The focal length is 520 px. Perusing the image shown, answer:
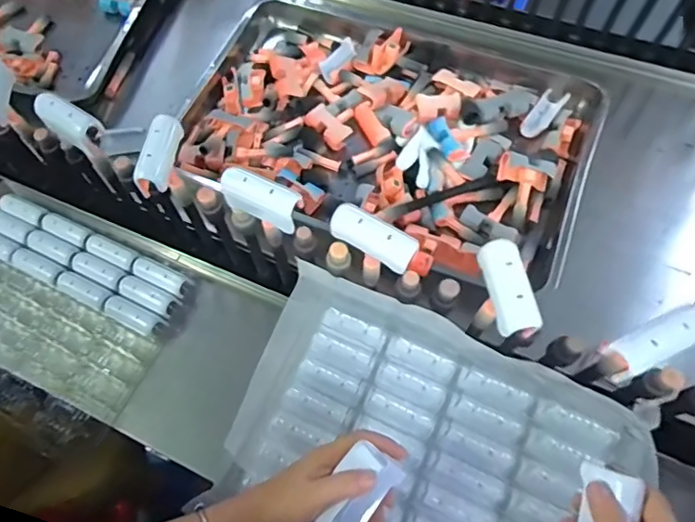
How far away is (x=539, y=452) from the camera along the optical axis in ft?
1.750

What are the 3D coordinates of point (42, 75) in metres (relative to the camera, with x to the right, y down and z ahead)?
(-0.526, -0.319, 0.853)

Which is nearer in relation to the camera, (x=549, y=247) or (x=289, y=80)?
(x=549, y=247)

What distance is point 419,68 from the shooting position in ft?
2.827

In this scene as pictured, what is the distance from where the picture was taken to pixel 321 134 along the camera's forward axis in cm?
80.4

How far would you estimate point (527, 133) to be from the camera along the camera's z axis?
0.820 metres

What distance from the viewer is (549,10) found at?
87.2 centimetres

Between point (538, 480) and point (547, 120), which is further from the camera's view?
point (547, 120)

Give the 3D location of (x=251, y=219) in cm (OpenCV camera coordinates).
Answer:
(-10.1, -4.4, 54.1)

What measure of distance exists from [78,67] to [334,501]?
0.820m

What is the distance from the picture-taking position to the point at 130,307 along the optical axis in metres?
0.644

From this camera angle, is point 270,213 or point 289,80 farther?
point 289,80

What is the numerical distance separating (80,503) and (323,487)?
2.123ft

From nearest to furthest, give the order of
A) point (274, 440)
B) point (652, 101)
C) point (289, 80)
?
point (274, 440), point (289, 80), point (652, 101)

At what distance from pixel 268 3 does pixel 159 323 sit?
0.596 m

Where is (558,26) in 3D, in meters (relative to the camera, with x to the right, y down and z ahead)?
(0.344, -0.386, 0.890)

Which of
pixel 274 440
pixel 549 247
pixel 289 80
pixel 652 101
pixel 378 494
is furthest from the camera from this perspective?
pixel 652 101

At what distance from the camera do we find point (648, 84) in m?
0.955

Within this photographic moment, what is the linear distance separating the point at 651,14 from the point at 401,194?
483 millimetres

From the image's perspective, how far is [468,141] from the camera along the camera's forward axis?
2.576 feet

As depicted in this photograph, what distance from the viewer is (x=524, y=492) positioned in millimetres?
509

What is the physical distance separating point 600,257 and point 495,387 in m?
0.726

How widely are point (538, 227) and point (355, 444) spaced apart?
1.455 ft
